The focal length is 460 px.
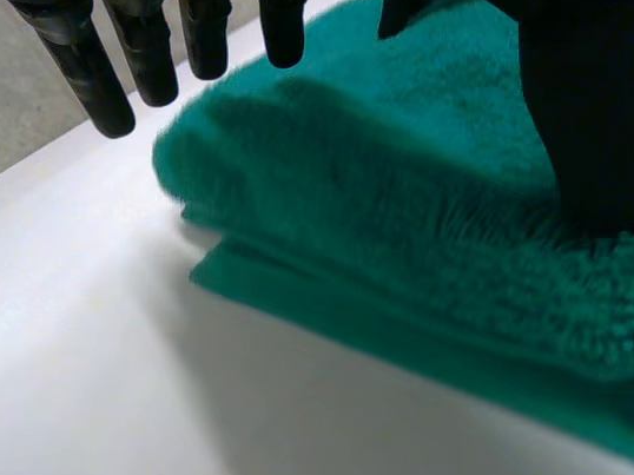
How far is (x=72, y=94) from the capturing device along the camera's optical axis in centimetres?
54.7

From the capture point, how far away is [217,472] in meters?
0.13

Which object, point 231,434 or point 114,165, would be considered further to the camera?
point 114,165

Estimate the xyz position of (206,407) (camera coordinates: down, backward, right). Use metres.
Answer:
(0.054, -0.146, -0.035)

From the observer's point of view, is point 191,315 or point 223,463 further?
point 191,315

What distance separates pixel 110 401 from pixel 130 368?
0.01 metres

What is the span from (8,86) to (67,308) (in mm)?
421

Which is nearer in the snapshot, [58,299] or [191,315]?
[191,315]

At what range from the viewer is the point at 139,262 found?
0.735ft

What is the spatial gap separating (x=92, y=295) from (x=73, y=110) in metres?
0.43

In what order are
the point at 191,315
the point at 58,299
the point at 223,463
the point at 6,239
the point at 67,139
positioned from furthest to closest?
the point at 67,139, the point at 6,239, the point at 58,299, the point at 191,315, the point at 223,463

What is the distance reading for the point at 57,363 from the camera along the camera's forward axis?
185mm

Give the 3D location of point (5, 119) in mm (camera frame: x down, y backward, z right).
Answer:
(-135, -512, -356)

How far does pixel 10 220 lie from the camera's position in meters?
0.35

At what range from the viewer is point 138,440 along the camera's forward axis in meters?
0.14

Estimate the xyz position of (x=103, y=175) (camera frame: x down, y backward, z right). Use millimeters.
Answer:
(-48, -351, -165)

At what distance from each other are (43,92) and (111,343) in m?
0.47

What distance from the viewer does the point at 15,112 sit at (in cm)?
51.6

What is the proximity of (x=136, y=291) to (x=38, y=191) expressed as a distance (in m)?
0.25

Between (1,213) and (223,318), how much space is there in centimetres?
31.2

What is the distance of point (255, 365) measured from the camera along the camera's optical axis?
0.15 metres

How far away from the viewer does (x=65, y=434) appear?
0.15m

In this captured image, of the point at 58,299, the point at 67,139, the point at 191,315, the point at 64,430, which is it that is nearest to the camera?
the point at 64,430
